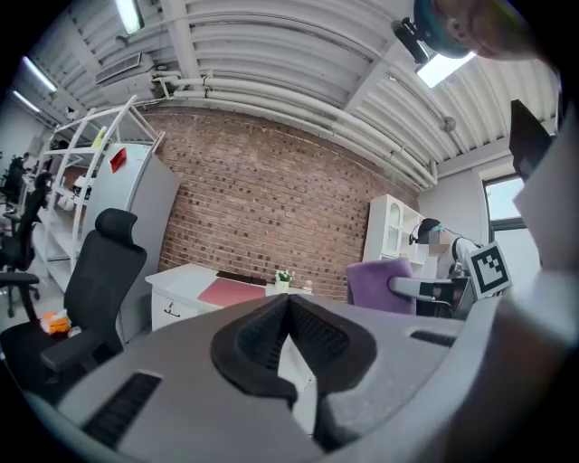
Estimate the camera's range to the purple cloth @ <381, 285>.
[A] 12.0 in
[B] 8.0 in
B
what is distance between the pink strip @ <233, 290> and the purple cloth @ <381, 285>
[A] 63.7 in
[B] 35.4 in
B
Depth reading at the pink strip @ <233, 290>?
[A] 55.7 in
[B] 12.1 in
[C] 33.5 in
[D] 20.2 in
C
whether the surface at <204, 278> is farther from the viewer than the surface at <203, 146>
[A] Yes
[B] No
B
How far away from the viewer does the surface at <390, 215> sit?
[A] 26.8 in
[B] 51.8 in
B
